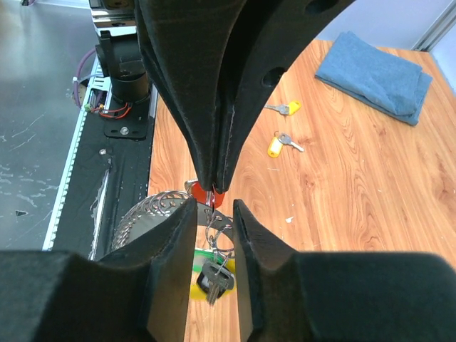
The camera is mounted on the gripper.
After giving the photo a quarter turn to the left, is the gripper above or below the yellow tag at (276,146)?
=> Below.
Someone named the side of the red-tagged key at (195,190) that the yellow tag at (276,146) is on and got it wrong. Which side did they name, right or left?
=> Left.
